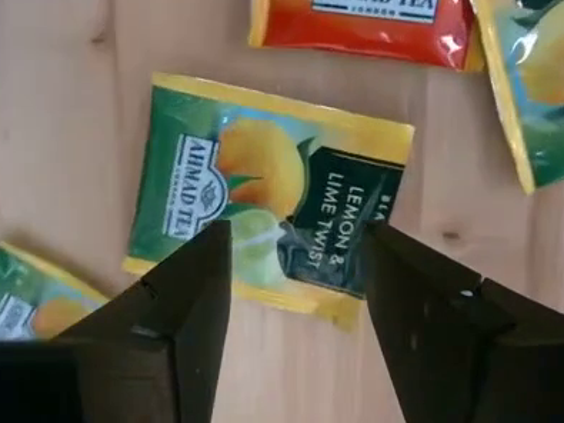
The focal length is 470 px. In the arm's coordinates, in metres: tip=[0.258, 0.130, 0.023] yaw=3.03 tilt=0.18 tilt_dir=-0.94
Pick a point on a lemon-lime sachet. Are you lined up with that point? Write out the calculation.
Lemon-lime sachet: at (267, 202)
Spot straight below the gripper: (310, 205)
Offset right in the picture ~ -0.012 m
Offset up in the picture ~ 0.002 m
Picture right, in the arm's axes = (cos(yaw), sin(yaw)) = (cos(3.03), sin(3.03)) = (-0.994, 0.111)
Picture up, in the arm's axes = (-sin(yaw), cos(yaw)) = (-0.111, -0.994)
Move = offset right * picture right + offset up * picture up = -0.012 * (-0.994, 0.111) + 0.002 * (-0.111, -0.994) = (0.012, -0.003) m
Goal = tip + move = (0.258, 0.130) + (0.012, -0.003) = (0.270, 0.127) m
Distance to move = sqrt(0.012**2 + (-0.003)**2) = 0.012 m
Lined up (within 0.02 m)? 0.012 < 0.02, so yes
